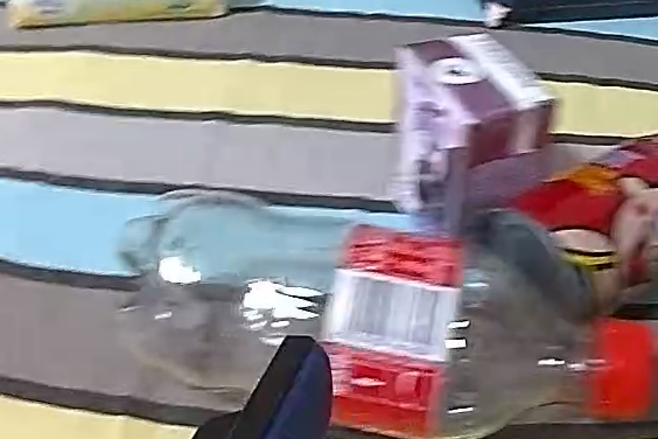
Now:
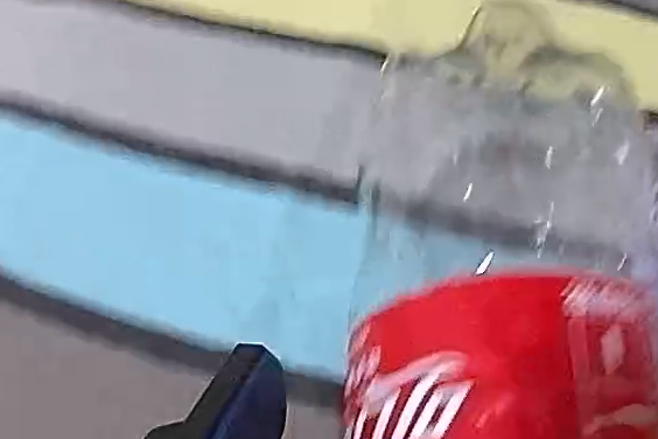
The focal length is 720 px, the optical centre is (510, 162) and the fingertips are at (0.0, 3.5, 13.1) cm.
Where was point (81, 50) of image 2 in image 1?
[43, 134]
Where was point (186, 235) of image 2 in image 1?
[126, 226]
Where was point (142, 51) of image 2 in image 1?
[84, 131]
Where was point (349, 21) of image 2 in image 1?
[211, 100]
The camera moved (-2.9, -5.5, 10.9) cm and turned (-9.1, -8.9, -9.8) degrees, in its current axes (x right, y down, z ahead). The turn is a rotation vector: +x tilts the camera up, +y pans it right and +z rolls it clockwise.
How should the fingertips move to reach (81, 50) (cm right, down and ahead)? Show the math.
Match in image 1: (43, 134)
Lens distortion: too large to triangulate
Estimated depth ≈ 18.8 cm
Right of the camera ≈ -13.0 cm
Down from the camera ≈ -3.4 cm
From the fingertips = (right, down, depth) - fingertips = (-13.0, -3.4, 18.8) - (0.0, 3.5, 13.1) = (-13.0, -6.9, 5.7) cm
Between the fingers? no
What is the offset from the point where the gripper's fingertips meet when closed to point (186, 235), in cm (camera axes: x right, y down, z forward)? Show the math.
Match in image 1: (126, 226)
Lens distortion: significant, but it mostly cancels in the depth
Corrected for the turn = (126, 226) rotated by (9.1, 8.9, 9.8) degrees = (262, 58)
Shift in y = 58 - 235 = -177 px
Pixels from centre = 58 - 162 = -104 px
Depth = (focal length * move down - pixels from centre * move ahead) / shift = (720 * (-5.5) - (-104) * 10.9) / (-177) = (-3960 - (-1133.6)) / (-177) = -2826.4 / (-177) = 16.0 cm
Right of the camera ≈ -7.8 cm
Down from the camera ≈ 1.8 cm
From the fingertips = (right, down, depth) - fingertips = (-7.8, 1.8, 16.0) - (0.0, 3.5, 13.1) = (-7.8, -1.7, 2.9) cm
Between the fingers? no
